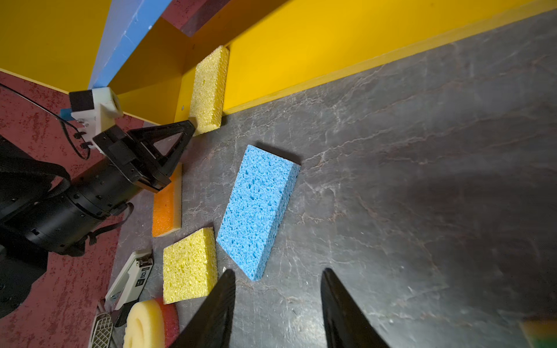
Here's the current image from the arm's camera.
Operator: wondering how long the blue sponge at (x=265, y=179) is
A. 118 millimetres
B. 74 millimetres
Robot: A. 118 millimetres
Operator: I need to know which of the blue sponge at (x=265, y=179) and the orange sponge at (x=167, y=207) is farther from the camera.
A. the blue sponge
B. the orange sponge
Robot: B. the orange sponge
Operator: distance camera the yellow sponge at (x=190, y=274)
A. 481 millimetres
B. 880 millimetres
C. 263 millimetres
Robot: C. 263 millimetres
